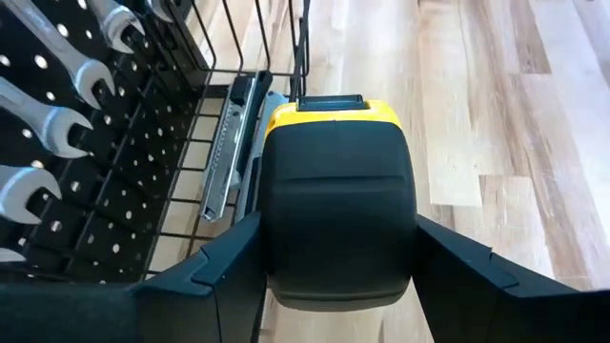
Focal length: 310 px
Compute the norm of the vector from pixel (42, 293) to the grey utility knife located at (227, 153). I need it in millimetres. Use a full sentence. From pixel (42, 293) to the grey utility knife located at (227, 153) it is 242 mm.
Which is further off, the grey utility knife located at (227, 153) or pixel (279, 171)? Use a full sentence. Between the grey utility knife located at (227, 153) and pixel (279, 171), the object deeper in the scene is the grey utility knife located at (227, 153).
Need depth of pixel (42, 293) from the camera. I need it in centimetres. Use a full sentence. The distance between the lens and pixel (42, 293) is 3.5 cm.
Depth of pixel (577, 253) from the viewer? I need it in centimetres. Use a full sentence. Measured from the camera, pixel (577, 253) is 24.0 cm away.
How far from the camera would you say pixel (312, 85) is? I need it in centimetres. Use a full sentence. Along the camera's viewing axis, pixel (312, 85) is 35.6 cm out.
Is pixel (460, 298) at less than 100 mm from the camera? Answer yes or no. Yes.
